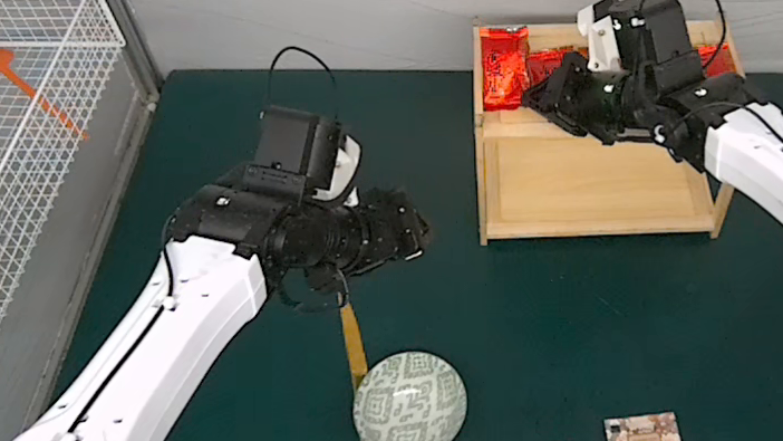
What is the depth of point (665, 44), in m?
0.719
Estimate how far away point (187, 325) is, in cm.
50.1
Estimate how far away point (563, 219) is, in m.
1.053
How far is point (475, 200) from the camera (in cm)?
97.2
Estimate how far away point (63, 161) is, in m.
0.716
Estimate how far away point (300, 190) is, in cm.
62.8
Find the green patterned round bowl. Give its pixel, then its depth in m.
(411, 404), 0.902 m
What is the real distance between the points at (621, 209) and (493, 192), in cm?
17.0
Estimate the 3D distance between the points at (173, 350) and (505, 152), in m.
0.670
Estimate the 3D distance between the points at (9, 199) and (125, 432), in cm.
29.0
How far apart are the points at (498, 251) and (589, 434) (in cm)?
26.1
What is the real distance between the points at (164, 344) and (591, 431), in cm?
53.2
